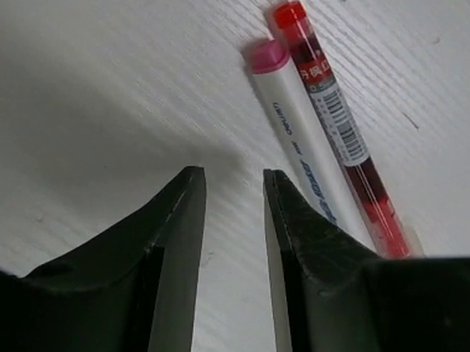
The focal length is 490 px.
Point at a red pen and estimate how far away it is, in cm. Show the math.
Position in the image: (326, 96)
Endpoints: (329, 137), (356, 125)
Size in the image = sqrt((356 - 329)^2 + (137 - 125)^2) = 30 px
True size: about 1.0 cm
Distance from the camera = focal length * true size / size in the image = 490 * 1.0 / 30 = 16.3 cm
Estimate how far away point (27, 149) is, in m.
0.141
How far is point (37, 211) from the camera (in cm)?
14.6
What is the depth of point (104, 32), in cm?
13.9
